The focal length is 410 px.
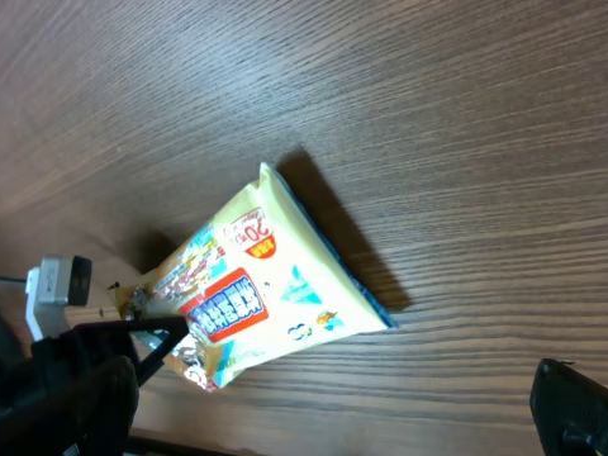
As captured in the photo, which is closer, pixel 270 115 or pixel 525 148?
pixel 525 148

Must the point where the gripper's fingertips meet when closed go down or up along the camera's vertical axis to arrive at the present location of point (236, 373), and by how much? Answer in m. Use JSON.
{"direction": "down", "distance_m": 0.089}

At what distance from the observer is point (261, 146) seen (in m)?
0.274

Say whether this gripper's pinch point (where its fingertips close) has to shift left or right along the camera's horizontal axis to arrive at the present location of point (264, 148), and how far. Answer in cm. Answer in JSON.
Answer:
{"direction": "left", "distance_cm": 3.3}

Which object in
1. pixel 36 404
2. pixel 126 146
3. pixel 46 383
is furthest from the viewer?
pixel 126 146

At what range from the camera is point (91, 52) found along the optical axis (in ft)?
1.029

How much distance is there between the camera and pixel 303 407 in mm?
380

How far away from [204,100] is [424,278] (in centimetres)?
18.6

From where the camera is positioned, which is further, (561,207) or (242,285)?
(242,285)

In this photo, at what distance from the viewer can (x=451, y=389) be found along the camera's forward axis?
28.3 cm

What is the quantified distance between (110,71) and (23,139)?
0.533 feet

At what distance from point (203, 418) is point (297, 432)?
0.140 meters

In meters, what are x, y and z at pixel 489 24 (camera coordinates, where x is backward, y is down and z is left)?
(-0.180, -0.093, -0.085)

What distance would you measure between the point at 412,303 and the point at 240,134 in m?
0.160

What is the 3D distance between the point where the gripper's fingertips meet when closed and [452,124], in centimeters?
15.9

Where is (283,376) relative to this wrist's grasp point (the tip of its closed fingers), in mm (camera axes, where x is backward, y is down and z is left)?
(-279, 100, 25)

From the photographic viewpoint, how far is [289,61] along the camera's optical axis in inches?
9.35

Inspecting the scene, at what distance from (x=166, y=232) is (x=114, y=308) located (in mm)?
164

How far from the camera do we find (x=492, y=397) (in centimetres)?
27.0

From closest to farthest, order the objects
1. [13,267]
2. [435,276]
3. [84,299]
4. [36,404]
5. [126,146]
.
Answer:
[36,404] → [435,276] → [126,146] → [84,299] → [13,267]

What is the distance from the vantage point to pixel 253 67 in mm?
251

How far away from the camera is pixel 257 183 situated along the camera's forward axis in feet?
0.907

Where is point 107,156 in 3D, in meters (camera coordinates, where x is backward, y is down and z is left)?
(-0.358, -0.060, 0.165)

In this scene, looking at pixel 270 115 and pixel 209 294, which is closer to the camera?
pixel 270 115

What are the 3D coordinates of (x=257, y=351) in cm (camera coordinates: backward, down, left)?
(-33.1, 9.8, 3.6)

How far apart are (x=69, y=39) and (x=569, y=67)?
1.102ft

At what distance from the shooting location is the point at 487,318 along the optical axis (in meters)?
0.245
